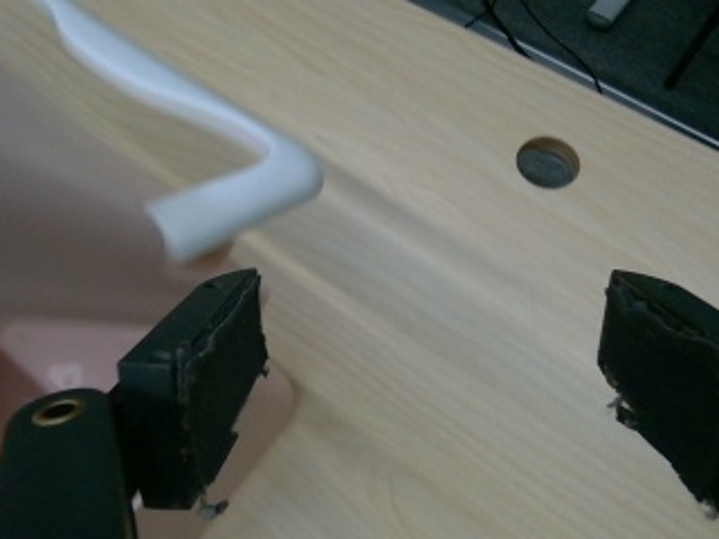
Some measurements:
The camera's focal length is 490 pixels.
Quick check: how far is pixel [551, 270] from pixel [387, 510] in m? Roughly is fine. about 0.20 m
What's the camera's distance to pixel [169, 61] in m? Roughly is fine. about 0.45 m
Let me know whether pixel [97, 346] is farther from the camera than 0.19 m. yep
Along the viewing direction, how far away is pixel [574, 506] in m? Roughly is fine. about 0.29 m
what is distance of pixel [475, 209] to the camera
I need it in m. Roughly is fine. about 0.37 m
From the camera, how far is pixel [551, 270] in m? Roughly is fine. about 0.34 m
